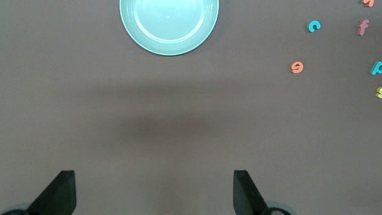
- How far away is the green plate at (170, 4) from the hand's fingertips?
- 43.4 cm
